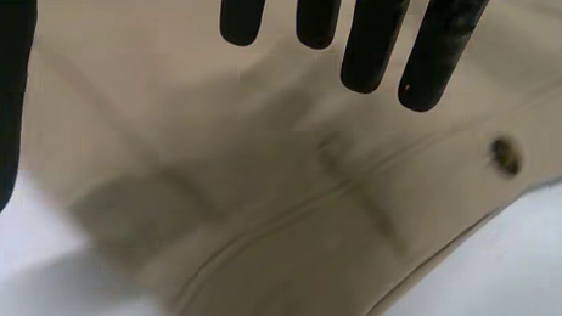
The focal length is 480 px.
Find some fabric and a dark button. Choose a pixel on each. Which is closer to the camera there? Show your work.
Fabric: at (249, 176), depth ~ 19.0 cm
Dark button: at (505, 154), depth ~ 23.4 cm
Compare the depths: 19.0 < 23.4
Closer: fabric
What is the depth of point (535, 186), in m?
0.226
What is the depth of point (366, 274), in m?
0.170
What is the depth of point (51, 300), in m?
0.156
